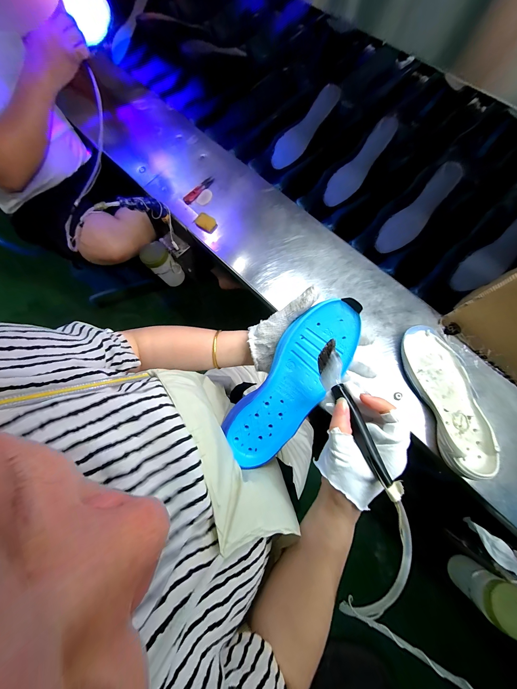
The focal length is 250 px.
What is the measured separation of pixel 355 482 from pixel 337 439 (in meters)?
0.042

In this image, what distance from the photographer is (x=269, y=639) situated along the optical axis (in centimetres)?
24.7

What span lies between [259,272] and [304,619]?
0.578 meters

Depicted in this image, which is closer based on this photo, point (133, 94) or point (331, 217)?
point (331, 217)

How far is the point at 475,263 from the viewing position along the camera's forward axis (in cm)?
57.8

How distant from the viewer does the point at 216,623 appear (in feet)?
0.644

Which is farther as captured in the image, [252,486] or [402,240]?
[402,240]

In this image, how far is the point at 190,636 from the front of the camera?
0.180m

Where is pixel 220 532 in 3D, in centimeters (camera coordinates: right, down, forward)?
(-3.3, 16.2, 21.4)

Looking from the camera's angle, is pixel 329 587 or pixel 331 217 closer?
pixel 329 587

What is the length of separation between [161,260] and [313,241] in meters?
0.422

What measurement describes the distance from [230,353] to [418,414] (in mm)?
406

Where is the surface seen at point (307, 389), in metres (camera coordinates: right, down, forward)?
(0.065, 0.061, 0.335)

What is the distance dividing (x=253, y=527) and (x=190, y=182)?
2.591 feet

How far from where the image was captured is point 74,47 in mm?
542

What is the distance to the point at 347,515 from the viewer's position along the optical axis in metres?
0.243

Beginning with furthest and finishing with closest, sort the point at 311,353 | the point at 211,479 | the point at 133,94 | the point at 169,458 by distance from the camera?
1. the point at 133,94
2. the point at 311,353
3. the point at 211,479
4. the point at 169,458

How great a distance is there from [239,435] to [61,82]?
0.885m

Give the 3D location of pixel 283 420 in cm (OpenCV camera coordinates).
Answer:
(3.4, 10.1, 33.1)

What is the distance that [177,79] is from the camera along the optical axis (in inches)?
33.11

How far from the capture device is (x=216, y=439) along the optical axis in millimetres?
260

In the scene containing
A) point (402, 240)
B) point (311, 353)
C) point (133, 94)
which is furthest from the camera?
point (133, 94)

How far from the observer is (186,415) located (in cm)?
25.8
